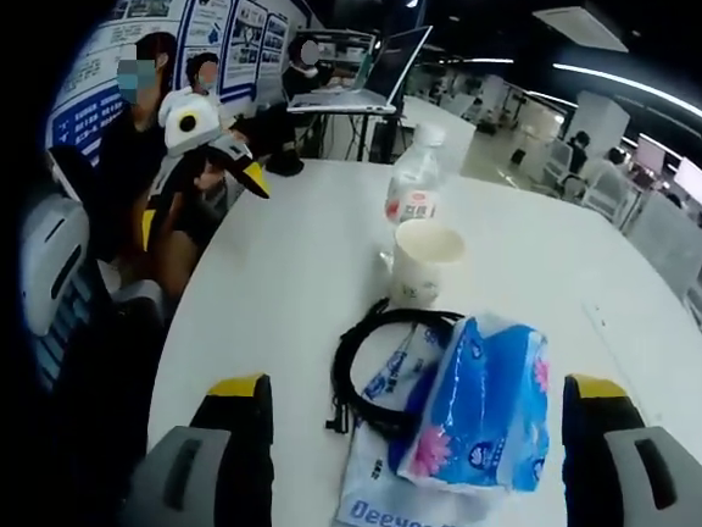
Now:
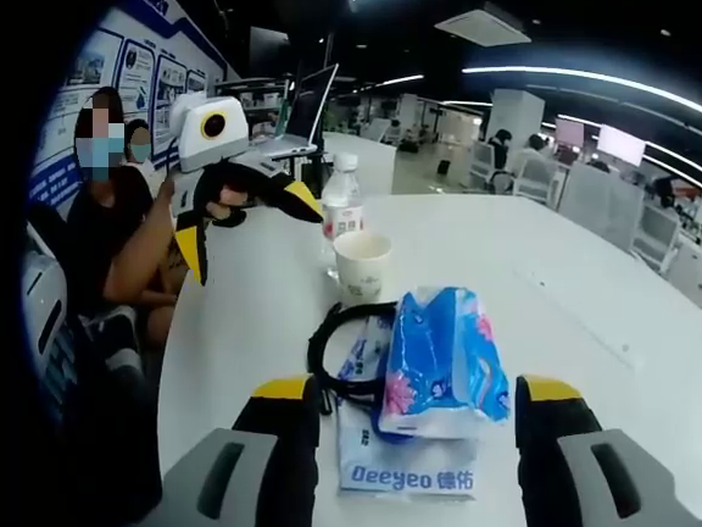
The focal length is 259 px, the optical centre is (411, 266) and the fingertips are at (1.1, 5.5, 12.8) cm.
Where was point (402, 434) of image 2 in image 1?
[420, 486]
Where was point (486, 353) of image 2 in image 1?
[540, 413]
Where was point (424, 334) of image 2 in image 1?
[478, 376]
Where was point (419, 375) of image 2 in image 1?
[463, 435]
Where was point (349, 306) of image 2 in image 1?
[396, 307]
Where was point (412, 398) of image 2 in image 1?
[446, 459]
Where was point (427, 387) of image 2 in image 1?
[466, 449]
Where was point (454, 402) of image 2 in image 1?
[493, 482]
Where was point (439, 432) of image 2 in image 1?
[459, 490]
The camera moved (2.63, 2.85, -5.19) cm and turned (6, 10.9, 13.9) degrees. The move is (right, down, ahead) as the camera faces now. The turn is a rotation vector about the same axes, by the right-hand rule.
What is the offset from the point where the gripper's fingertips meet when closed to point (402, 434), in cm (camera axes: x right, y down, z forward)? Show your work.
Match in image 1: (420, 486)
Lens distortion: too large to triangulate
Depth by eye ≈ 17.9 cm
Right of the camera ≈ -0.7 cm
Down from the camera ≈ 13.7 cm
From the fingertips = (right, down, depth) − fingertips = (-0.7, 13.7, 17.9) − (1.1, 5.5, 12.8) = (-1.8, 8.2, 5.1) cm
Would the fingertips close on that exact spot? no
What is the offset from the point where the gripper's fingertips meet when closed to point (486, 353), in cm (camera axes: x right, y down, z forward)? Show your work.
Match in image 1: (540, 413)
Lens distortion: too large to triangulate
Depth by eye ≈ 21.0 cm
Right of the camera ≈ 6.5 cm
Down from the camera ≈ 7.5 cm
From the fingertips = (right, down, depth) − fingertips = (6.5, 7.5, 21.0) − (1.1, 5.5, 12.8) = (5.4, 2.0, 8.2) cm
Would the fingertips close on that exact spot? no
